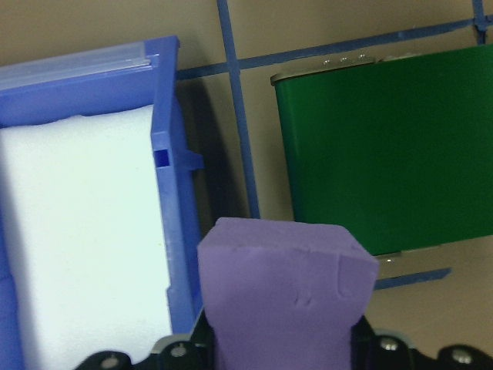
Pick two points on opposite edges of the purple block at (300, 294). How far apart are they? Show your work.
Real span ≈ 6.5 cm
Endpoints: (202, 294), (370, 294)
Span in pixels = 370 - 202 = 168 px
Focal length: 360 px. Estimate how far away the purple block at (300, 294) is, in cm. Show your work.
Distance = focal length × real span / span in pixels = 360 × 6.5 / 168 = 13.9 cm
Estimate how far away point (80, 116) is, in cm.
31.8
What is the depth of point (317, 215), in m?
0.28
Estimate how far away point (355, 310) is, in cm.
14.0
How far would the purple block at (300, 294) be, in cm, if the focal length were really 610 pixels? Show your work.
Distance = focal length × real span / span in pixels = 610 × 6.5 / 168 = 23.6 cm
